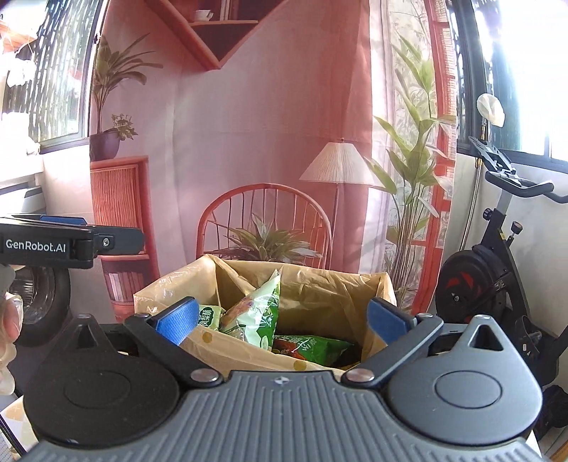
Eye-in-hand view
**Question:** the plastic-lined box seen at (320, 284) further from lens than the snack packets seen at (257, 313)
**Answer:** yes

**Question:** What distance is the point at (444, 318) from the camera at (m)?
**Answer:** 1.116

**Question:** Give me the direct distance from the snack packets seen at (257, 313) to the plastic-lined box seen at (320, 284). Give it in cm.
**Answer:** 11.6

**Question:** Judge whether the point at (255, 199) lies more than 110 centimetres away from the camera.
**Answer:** no

